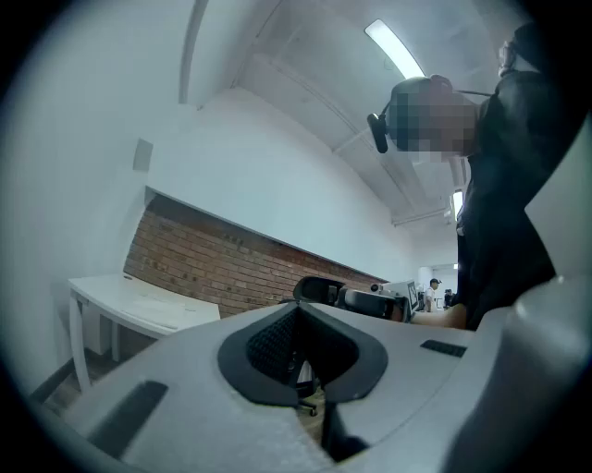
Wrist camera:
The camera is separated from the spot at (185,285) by 34 inches.
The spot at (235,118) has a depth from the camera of 46 inches.
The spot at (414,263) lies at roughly 135 inches from the camera.
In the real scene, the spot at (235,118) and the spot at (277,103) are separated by 27 inches, point to point.
